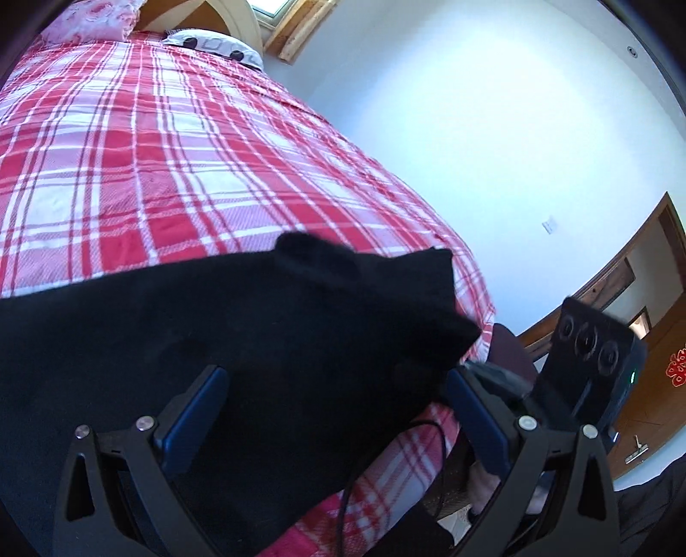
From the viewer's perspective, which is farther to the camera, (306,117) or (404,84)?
(404,84)

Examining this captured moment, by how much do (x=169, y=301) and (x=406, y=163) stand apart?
1.765 m

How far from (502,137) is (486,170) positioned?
27.1 centimetres

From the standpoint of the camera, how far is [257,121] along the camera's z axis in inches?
15.76

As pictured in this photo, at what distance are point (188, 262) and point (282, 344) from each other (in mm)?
69

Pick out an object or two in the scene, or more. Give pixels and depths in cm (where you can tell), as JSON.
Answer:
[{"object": "wooden door", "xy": [655, 343]}, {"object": "white wall", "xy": [492, 128], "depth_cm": 119.2}]

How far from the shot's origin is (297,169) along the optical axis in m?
0.328

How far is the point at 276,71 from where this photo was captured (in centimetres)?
135.8

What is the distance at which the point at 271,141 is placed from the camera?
36.8 centimetres

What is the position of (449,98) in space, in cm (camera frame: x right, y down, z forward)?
(76.5, -129.4, 126.7)

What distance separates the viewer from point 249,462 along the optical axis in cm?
9.7

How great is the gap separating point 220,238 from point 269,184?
11.1 centimetres

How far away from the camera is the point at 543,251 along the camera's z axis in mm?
1209

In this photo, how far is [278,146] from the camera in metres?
0.367

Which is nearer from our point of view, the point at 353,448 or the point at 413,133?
the point at 353,448

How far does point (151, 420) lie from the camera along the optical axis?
0.063 metres

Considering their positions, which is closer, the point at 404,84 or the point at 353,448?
the point at 353,448

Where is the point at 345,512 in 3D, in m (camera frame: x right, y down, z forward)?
(0.006, 0.130, 0.115)
